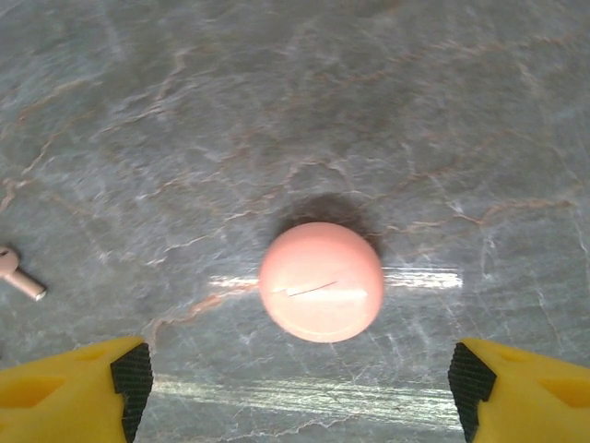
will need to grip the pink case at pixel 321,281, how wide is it 4.8 cm
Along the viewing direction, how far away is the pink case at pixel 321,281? 13.3 cm
